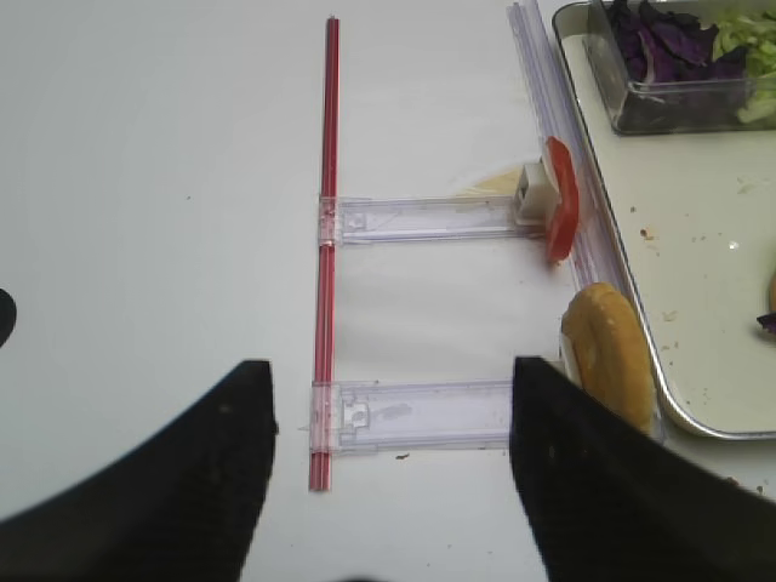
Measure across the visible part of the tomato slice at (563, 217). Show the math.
Physical size ~ 7.7 cm
Edges: (563, 143), (563, 260)
Size in pixels = 260 - 143 = 117 px
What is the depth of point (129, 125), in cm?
46.3
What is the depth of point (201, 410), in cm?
9.4
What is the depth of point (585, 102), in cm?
46.4
